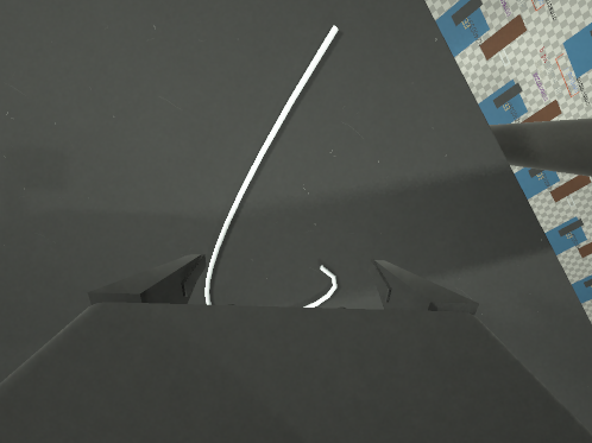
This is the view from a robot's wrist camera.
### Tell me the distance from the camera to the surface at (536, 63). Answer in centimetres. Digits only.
79.3

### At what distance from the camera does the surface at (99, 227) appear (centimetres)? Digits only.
31.3

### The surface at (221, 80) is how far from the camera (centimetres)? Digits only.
24.7

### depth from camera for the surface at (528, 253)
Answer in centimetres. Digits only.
29.7

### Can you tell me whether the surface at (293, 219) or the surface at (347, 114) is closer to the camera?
surface at (347, 114)

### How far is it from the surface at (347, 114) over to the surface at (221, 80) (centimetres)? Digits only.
13.8

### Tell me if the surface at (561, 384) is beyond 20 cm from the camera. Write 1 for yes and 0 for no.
1

